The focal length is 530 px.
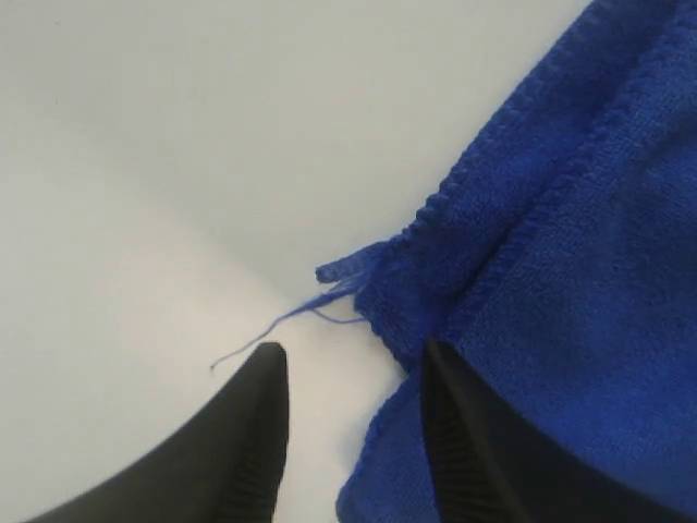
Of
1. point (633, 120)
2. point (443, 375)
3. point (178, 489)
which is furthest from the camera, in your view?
point (633, 120)

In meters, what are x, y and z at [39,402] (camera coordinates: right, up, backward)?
(-0.093, -0.050, -0.165)

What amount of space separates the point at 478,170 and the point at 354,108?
0.038 metres

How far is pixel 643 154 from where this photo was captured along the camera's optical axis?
13.4 centimetres

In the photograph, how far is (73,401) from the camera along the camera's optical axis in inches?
6.46

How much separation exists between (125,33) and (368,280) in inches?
3.83

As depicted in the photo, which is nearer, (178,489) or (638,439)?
(178,489)

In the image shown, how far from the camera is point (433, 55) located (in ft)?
0.478

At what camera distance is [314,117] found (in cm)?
15.0

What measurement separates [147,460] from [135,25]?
123 mm

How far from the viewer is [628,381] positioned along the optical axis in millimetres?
147

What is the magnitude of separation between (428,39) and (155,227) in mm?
93

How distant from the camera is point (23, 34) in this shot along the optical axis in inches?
6.09

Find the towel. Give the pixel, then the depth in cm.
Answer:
(566, 274), 14.1 cm

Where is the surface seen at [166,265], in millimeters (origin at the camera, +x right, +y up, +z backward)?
(-53, -8, -158)

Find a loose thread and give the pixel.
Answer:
(306, 307)

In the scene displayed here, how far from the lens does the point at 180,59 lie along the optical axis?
5.97 inches

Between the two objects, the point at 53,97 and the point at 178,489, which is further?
the point at 53,97

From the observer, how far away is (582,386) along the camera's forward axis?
0.484ft
